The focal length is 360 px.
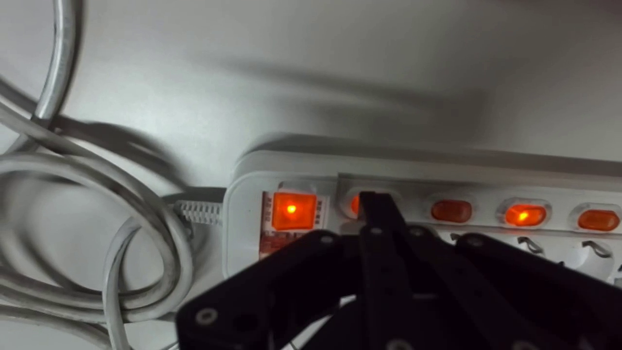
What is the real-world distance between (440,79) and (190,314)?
174 millimetres

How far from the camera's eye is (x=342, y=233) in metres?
0.188

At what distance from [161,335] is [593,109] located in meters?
0.249

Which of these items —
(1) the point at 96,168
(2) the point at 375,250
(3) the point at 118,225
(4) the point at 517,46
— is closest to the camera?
(2) the point at 375,250

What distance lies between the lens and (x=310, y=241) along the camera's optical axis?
0.119 metres

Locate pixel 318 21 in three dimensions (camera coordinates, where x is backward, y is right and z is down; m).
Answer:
(-0.182, 0.003, -0.079)

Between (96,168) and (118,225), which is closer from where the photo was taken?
(96,168)

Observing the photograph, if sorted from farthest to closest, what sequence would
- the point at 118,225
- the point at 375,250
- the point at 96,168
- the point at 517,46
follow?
the point at 118,225 > the point at 517,46 > the point at 96,168 > the point at 375,250

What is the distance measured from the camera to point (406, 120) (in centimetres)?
20.5

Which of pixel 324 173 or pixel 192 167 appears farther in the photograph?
pixel 192 167

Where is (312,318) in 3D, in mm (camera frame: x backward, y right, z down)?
(-116, 0, 46)

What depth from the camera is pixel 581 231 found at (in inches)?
7.74

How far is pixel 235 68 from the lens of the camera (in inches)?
7.38

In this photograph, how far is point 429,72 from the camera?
19.6cm

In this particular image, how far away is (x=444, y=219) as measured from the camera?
0.614 feet

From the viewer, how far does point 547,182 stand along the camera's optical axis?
19.4 centimetres

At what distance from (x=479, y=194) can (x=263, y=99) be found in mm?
125

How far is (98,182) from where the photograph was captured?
0.167 meters

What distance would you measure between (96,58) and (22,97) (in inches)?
1.78

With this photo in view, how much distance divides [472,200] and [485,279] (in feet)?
0.327

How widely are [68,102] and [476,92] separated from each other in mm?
222

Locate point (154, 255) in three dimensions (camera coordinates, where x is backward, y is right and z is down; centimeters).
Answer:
(-22.4, -9.9, 5.0)
